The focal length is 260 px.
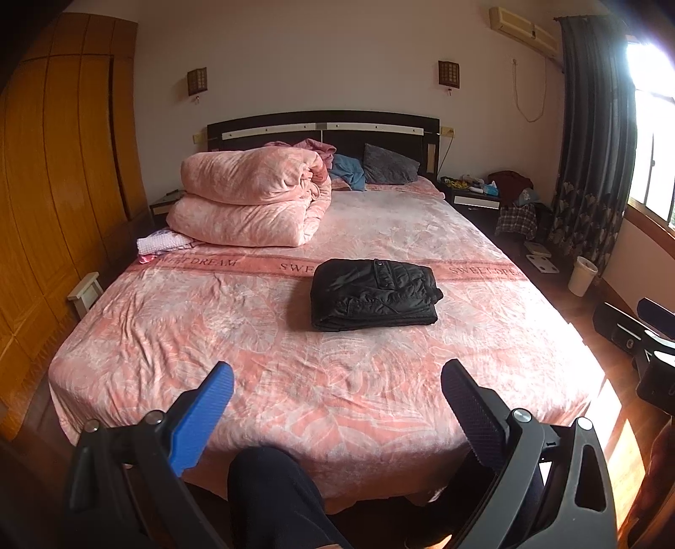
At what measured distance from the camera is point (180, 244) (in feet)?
3.192

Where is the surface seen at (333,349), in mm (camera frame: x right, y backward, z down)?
(-9, -571, 138)

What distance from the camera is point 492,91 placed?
60.01 inches

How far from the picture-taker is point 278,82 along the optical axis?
61.90 inches

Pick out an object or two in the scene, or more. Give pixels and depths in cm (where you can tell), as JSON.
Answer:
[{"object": "white bin", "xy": [582, 275]}, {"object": "headboard", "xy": [325, 127], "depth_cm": 177.1}, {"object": "rolled pink duvet", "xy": [253, 197], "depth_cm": 89.8}, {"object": "black pants", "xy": [374, 294], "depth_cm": 60.9}, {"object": "nightstand", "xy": [473, 197], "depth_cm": 178.3}, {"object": "pink bed", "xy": [236, 338], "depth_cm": 59.0}]

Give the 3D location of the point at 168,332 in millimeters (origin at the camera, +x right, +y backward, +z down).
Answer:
(-455, -587, 121)

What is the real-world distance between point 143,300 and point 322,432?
2.390ft

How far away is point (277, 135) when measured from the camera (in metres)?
1.786

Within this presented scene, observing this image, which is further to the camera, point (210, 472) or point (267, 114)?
point (267, 114)

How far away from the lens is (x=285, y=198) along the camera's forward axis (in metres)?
0.957

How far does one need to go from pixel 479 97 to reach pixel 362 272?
2229 millimetres

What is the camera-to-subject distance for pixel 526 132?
5.522 feet

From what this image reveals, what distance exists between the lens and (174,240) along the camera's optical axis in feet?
3.133

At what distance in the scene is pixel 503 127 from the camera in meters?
1.705

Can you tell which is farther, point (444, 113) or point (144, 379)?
point (444, 113)

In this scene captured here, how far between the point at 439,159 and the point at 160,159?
259.0cm

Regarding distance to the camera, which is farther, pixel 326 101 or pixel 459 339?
pixel 326 101

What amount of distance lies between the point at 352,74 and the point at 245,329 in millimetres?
2071
